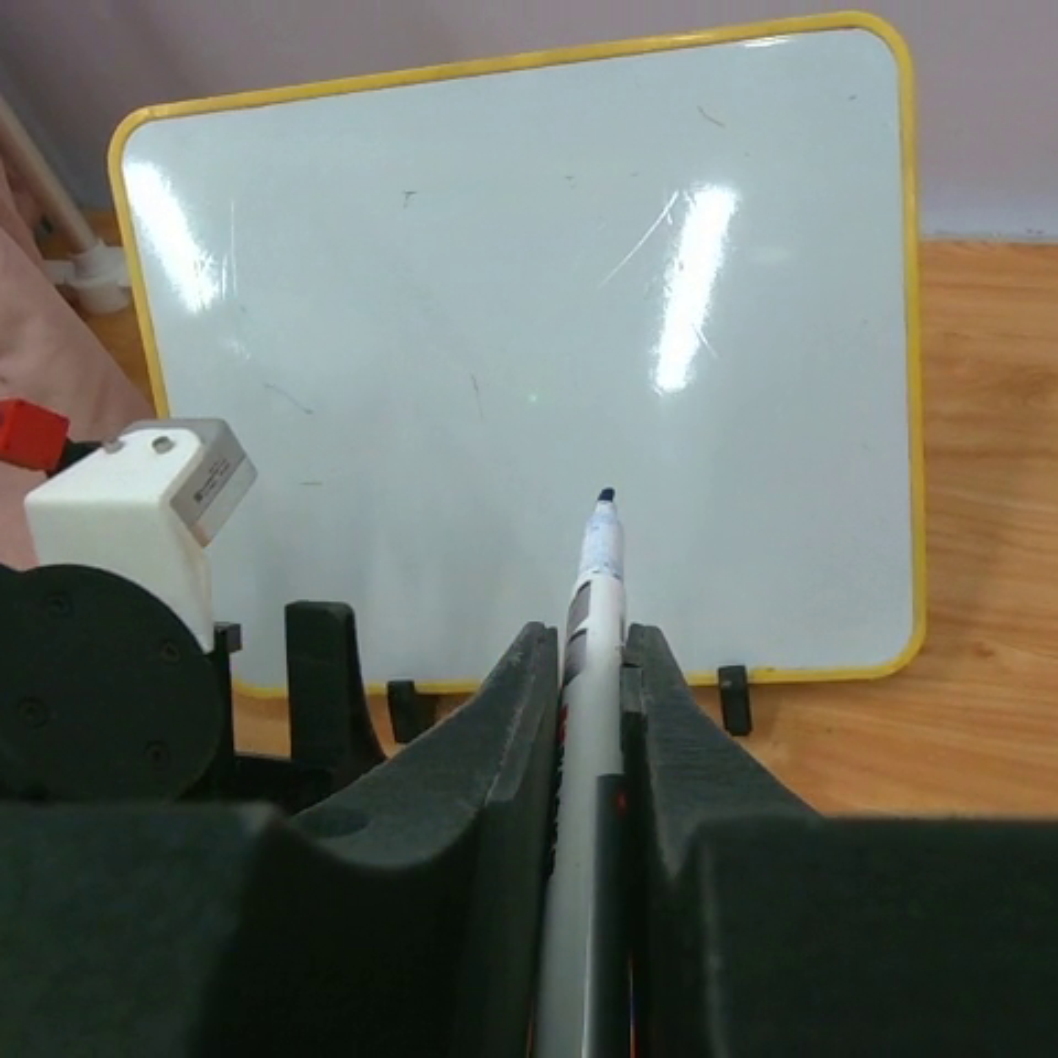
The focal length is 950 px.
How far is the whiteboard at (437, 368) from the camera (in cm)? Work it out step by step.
Real span ~ 34.8 cm
Opposite edges: (155, 383), (914, 343)
Span in the image = sqrt((914 - 155)**2 + (383 - 343)**2) = 760 px
Depth = focal length * real span / span in the image = 950 * 34.8 / 760 = 43.5 cm
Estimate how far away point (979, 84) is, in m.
0.606
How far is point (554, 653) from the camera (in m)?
0.129
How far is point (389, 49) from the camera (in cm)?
70.4
